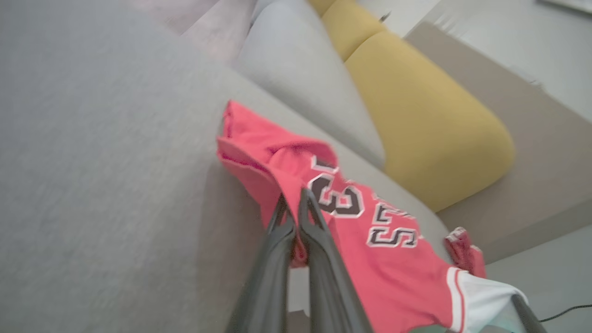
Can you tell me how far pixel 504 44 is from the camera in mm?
1317

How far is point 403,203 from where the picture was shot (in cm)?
52.1

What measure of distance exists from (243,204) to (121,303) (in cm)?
11.0

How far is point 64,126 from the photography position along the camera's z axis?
150 mm

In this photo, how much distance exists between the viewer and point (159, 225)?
15.5cm

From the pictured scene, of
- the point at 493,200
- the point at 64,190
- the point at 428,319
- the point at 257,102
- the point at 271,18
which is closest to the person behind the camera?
the point at 64,190

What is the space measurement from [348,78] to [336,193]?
40.94 inches

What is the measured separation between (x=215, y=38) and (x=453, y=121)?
1.238m

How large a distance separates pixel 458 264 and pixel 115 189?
607 mm

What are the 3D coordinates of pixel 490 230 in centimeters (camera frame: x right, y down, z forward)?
(70.9, 19.7, 79.8)

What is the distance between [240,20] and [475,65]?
158.8 cm

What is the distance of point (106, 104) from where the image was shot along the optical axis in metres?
0.178

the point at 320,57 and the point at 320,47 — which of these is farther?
the point at 320,47

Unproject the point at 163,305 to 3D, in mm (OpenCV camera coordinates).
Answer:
(-81, 79, 134)

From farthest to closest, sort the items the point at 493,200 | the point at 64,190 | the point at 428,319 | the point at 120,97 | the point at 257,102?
the point at 493,200 > the point at 257,102 > the point at 428,319 > the point at 120,97 > the point at 64,190

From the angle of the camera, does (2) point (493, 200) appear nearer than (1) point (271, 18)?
Yes

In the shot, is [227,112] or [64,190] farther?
[227,112]

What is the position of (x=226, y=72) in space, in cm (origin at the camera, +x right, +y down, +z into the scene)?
(-10.6, -15.9, 34.4)

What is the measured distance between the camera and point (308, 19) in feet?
4.892

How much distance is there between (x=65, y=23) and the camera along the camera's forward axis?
200 millimetres

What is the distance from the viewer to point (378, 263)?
0.239m

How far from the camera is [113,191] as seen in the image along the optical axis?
148 mm

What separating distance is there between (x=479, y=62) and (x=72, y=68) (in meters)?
1.523
